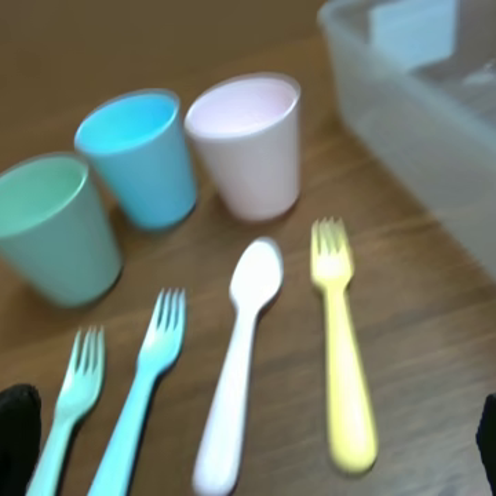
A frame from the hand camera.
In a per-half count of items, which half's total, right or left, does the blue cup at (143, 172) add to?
Left

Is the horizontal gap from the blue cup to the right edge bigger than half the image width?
Yes

